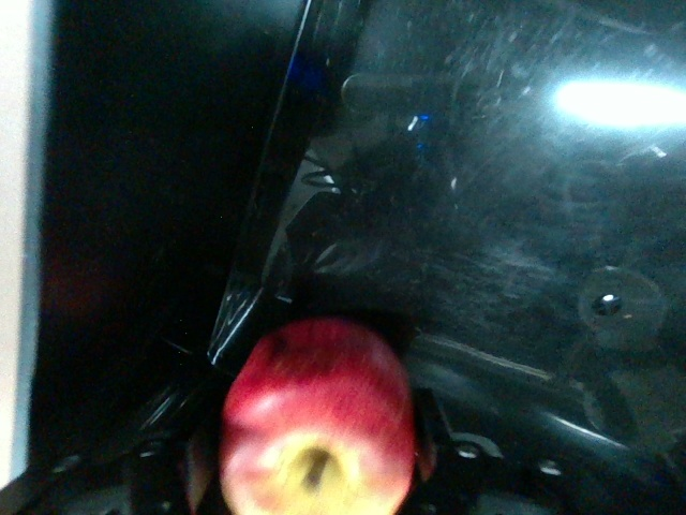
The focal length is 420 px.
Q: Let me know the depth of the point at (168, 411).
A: 174 mm
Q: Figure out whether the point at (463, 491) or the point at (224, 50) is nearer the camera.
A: the point at (463, 491)
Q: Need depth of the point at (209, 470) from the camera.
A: 133 mm
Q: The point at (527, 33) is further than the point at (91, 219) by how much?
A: 38 mm
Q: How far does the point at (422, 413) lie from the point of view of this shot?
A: 136 mm
